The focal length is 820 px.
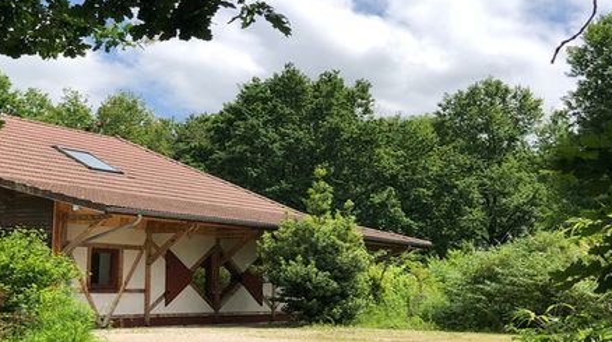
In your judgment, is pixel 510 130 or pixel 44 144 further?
pixel 510 130

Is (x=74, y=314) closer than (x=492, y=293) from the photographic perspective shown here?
Yes

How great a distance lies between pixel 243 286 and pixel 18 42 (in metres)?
15.8

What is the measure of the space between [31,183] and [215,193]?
252 inches

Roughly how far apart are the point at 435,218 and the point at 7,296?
3092 centimetres

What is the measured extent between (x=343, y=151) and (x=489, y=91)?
468 inches

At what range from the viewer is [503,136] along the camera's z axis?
43389mm

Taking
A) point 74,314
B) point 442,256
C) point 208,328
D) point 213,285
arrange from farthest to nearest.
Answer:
point 442,256
point 213,285
point 208,328
point 74,314

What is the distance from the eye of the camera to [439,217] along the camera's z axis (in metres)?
38.0

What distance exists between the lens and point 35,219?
1489 centimetres

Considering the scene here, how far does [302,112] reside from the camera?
126 feet

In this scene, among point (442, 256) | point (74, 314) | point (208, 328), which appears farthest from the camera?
point (442, 256)

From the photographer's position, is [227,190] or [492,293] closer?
[492,293]

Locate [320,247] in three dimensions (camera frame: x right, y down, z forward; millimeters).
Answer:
(290, 1554, 16618)

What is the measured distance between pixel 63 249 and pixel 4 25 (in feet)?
36.9

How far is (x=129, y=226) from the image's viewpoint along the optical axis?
588 inches

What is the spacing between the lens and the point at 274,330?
51.6 feet

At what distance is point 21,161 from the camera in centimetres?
1660

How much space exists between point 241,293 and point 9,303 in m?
11.0

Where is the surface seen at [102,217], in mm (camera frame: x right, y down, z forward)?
(-3626, 823, 14419)

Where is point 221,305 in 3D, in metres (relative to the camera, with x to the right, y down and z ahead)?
(-1.97, 3.11, 18.94)

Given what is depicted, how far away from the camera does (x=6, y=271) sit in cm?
878

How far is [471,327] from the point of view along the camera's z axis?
55.7ft
